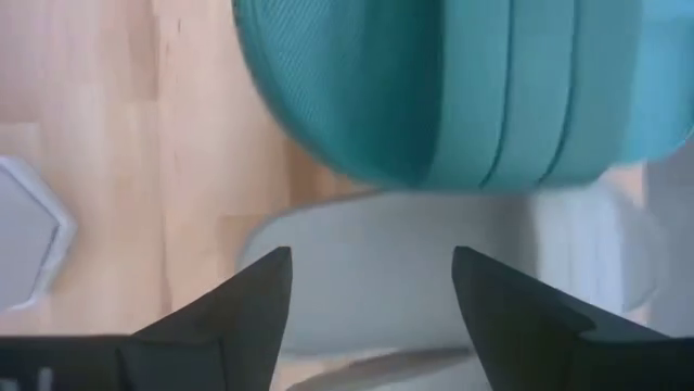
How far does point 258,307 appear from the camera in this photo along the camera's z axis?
0.07m

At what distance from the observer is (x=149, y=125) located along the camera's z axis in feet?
1.00

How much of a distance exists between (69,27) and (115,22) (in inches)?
1.36

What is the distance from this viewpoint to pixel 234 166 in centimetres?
32.4

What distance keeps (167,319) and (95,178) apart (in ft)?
0.98

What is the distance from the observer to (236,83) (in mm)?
320

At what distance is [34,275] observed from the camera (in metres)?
0.27

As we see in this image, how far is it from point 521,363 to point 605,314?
0.02 m

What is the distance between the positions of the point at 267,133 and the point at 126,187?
0.13 meters

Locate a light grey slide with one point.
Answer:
(434, 266)

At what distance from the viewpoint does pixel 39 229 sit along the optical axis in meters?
0.27

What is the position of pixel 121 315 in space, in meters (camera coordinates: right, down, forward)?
(-0.197, 0.104, 0.308)

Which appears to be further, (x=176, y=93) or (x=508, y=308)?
(x=176, y=93)

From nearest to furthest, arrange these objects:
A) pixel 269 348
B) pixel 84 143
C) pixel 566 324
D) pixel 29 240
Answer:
1. pixel 566 324
2. pixel 269 348
3. pixel 29 240
4. pixel 84 143

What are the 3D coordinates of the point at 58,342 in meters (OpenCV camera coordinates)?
(-0.028, 0.014, 0.034)

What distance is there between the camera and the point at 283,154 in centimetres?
33.3

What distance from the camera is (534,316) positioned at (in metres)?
0.07

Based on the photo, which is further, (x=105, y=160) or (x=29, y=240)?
(x=105, y=160)
